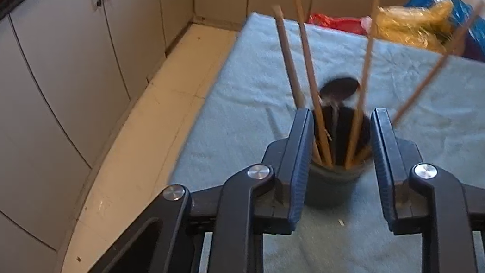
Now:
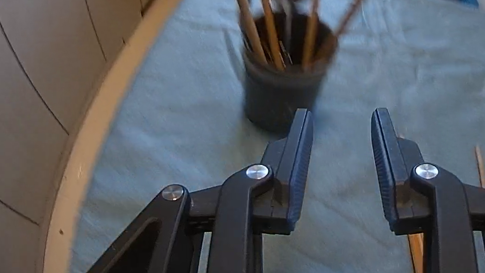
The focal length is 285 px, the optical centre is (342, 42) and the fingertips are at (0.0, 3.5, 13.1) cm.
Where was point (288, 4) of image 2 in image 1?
[337, 102]
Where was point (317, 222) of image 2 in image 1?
out of view
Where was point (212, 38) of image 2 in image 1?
[255, 114]
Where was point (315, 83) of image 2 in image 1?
[356, 177]
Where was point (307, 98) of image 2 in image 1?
[351, 184]
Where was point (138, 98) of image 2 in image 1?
[189, 173]
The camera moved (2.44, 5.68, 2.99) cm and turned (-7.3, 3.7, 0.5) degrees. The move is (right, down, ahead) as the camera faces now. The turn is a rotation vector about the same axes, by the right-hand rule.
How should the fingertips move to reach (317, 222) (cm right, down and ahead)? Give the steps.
In image 1: out of view, so can't triangulate
Depth ≈ 21.0 cm
Right of the camera ≈ -2.2 cm
Down from the camera ≈ 15.5 cm
From the fingertips = (right, down, depth) - fingertips = (-2.2, 15.5, 21.0) - (0.0, 3.5, 13.1) = (-2.2, 12.0, 7.9) cm
Is that point where the fingertips would close? no
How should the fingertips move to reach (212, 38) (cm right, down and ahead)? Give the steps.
In image 1: (255, 114)
Lens distortion: too large to triangulate
Depth ≈ 33.3 cm
Right of the camera ≈ -16.4 cm
Down from the camera ≈ -0.5 cm
From the fingertips = (right, down, depth) - fingertips = (-16.4, -0.5, 33.3) - (0.0, 3.5, 13.1) = (-16.4, -4.0, 20.2) cm
Is that point where the fingertips would close? no
